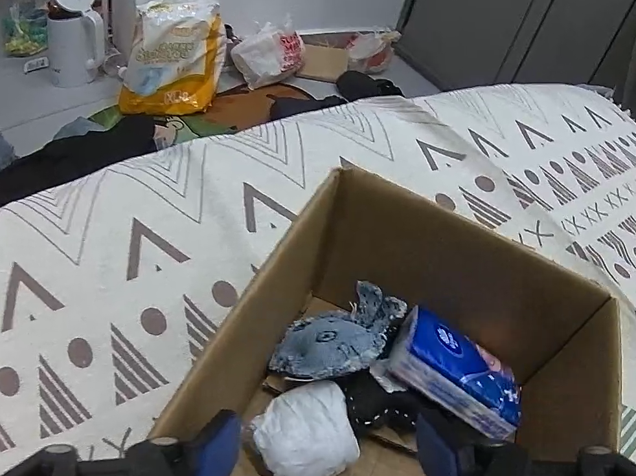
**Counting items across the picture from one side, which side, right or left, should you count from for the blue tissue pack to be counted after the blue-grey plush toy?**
left

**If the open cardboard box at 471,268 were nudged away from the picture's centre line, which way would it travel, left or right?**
right

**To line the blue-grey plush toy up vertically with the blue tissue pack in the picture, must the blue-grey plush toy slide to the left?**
no

